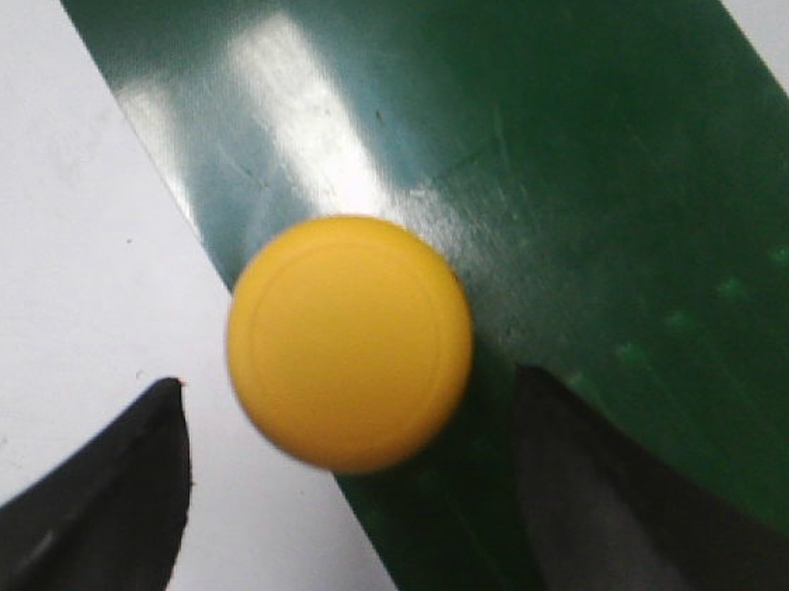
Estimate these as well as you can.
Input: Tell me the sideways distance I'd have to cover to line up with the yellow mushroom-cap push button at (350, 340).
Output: left by 0.2 centimeters
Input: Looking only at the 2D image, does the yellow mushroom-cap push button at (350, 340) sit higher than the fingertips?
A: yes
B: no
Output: A
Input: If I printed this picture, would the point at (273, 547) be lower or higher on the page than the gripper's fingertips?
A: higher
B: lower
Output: B
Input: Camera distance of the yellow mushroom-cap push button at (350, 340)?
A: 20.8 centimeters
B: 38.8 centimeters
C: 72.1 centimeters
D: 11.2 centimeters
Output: D
